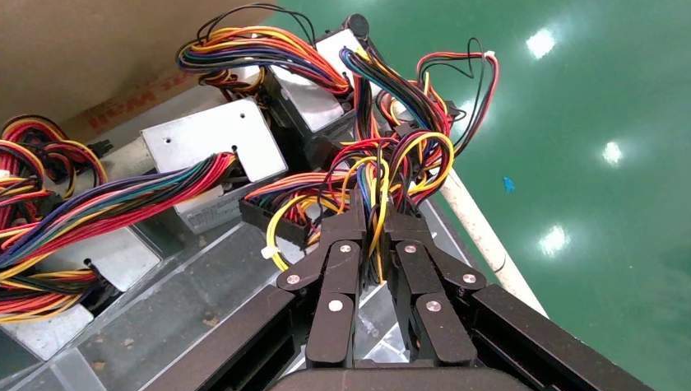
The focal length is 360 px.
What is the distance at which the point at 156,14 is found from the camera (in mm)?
264

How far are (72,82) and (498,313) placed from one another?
316 mm

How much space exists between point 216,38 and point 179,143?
0.277 ft

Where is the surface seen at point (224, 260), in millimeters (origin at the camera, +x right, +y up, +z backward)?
(-134, -72, -396)

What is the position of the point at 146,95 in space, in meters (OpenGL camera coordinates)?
(-0.227, 0.114, -0.409)

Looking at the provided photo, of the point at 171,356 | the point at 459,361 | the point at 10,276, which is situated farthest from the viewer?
the point at 171,356

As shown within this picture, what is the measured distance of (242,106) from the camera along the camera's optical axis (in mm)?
272

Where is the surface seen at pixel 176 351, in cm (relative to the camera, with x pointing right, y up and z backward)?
(-17.3, -16.0, -36.4)

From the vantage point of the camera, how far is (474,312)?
96 mm

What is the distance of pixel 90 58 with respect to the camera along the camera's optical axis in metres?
0.257

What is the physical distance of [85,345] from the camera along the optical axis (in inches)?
13.15

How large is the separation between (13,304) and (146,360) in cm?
19.5

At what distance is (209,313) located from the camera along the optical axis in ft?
1.253

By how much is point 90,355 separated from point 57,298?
0.174 metres

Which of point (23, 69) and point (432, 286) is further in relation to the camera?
point (23, 69)

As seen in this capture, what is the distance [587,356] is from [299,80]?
263mm

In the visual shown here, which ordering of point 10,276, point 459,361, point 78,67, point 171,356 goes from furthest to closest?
point 171,356
point 78,67
point 10,276
point 459,361

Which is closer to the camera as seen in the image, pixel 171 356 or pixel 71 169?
pixel 71 169

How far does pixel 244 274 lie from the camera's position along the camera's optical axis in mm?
402

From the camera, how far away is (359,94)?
29.0 cm

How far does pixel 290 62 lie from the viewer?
0.853 feet

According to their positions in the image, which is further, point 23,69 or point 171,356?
point 171,356

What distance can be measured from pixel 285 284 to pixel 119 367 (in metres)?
0.346
